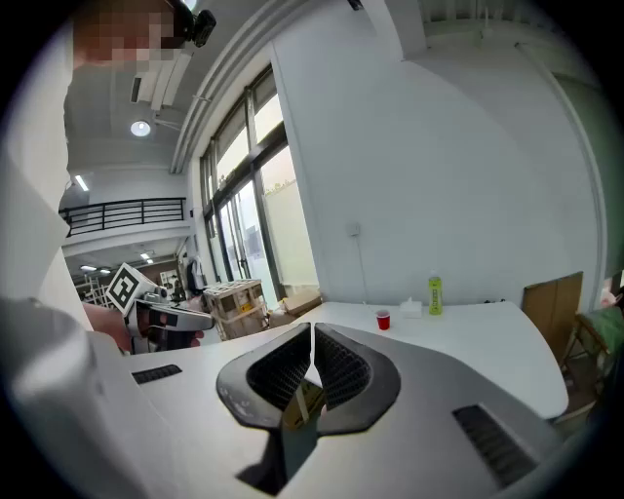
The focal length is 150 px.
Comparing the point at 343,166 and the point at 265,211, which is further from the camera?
the point at 265,211

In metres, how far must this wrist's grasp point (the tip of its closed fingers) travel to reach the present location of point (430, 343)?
0.592

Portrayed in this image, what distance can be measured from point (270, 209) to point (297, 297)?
1226mm

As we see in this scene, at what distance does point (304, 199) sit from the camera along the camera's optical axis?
44.12 inches

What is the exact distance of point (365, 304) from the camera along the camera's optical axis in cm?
87.1

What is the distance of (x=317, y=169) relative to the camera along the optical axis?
3.405 ft

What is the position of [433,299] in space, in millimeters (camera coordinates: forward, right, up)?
(531, 535, -225)

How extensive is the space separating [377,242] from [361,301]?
0.432 m

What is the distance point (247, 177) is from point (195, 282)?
264.1 cm

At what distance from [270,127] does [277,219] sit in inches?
52.71

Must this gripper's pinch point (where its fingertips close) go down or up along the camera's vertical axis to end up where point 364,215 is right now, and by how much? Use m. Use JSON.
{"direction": "up", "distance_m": 0.264}

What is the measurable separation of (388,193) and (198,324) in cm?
98.4

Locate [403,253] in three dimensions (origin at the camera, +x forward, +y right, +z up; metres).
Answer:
(0.790, 0.530, -0.028)

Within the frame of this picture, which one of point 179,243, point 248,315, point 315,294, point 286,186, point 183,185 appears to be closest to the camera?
point 315,294

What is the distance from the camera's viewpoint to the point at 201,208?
3.248 meters

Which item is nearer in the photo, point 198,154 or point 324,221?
point 324,221

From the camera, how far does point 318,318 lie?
2.796 ft

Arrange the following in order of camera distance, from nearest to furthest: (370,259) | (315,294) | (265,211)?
(370,259) < (315,294) < (265,211)

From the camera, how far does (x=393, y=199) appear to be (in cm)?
78.1

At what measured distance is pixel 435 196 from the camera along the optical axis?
0.643 metres

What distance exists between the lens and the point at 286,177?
64.81 inches

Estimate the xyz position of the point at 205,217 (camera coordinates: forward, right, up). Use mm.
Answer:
(3239, -2738, 798)

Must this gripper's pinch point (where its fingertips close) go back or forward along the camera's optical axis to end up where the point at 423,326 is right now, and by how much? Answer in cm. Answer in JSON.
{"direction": "forward", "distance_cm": 38.7}

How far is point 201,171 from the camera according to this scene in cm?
330.4

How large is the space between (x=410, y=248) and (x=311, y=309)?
2.592 ft

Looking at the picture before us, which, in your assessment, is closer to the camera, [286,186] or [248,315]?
[248,315]

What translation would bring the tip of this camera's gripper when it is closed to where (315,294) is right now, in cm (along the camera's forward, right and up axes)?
(103.0, 2.7, -30.8)
